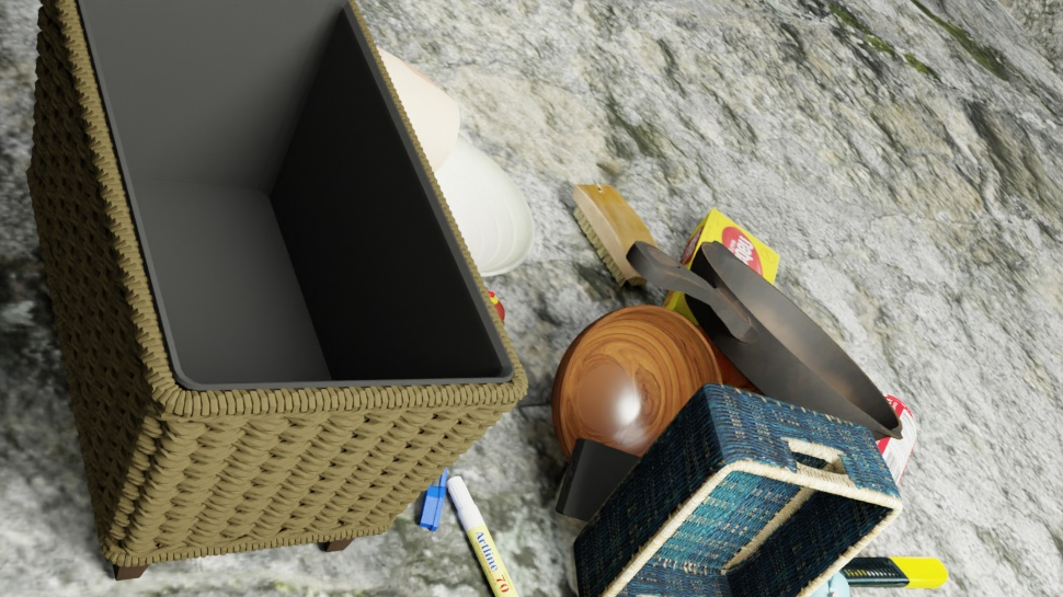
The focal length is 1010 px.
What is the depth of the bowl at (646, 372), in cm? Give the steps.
Opposite edges: (554, 380), (721, 380)
Real size across the view ≈ 13.0 cm
Size in pixels = 721 − 554 = 167 px
Depth = focal length × real size ÷ size in pixels = 1010 × 13.0 ÷ 167 = 78.6 cm
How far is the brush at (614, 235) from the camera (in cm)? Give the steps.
Opposite edges: (575, 185), (644, 282)
Real size across the view ≈ 11.4 cm
Size in pixels = √((644 − 575)² + (282 − 185)²) = 119 px
Depth = focal length × real size ÷ size in pixels = 1010 × 11.4 ÷ 119 = 96.8 cm
